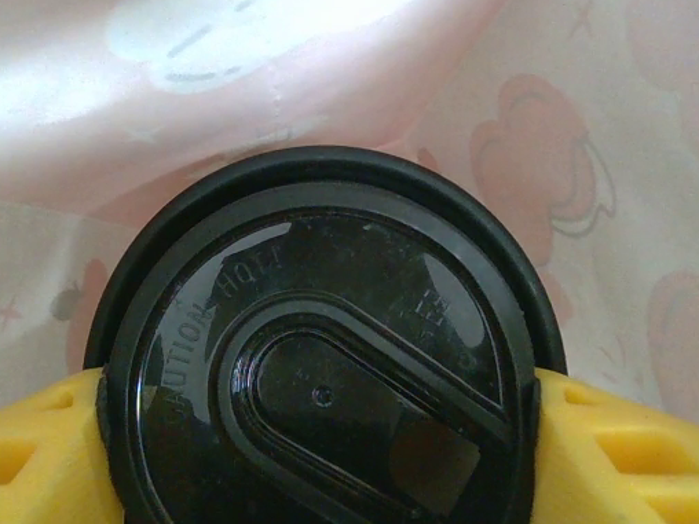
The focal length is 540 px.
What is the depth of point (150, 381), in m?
0.09
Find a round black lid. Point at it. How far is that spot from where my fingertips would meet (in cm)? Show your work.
Where the fingertips would meet: pixel (319, 405), depth ≈ 9.4 cm
Round black lid: pixel (319, 336), depth ≈ 9.1 cm
Forward = object depth - fingertip depth = 9.1 - 9.4 = -0.3 cm
Right of the fingertips ≈ 0.0 cm
Down from the fingertips ≈ -1.3 cm
Straight-line distance = √(forward² + right² + down²) = √((-0.3)² + 0.0² + (-1.3)²) = 1.3 cm
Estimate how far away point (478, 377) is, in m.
0.09
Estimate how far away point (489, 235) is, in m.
0.10
